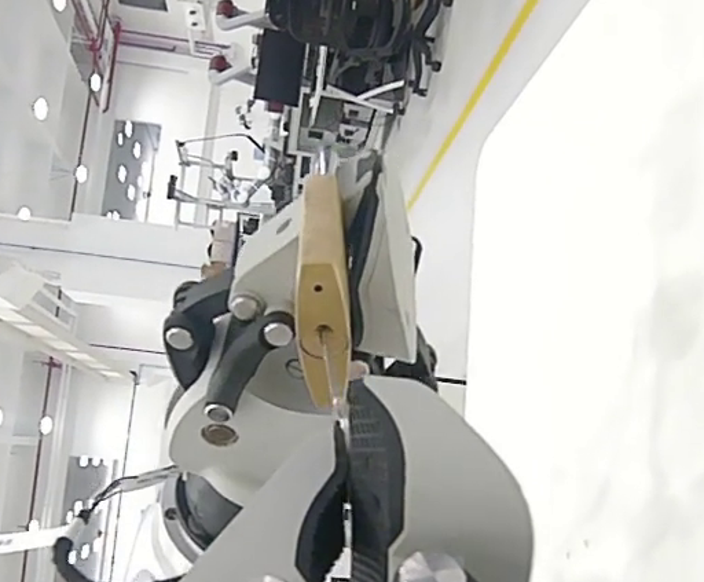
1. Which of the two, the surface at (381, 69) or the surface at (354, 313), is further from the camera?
surface at (381, 69)
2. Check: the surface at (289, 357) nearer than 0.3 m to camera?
Yep.
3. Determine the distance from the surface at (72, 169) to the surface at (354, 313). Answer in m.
6.29
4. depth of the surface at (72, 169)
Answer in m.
5.87
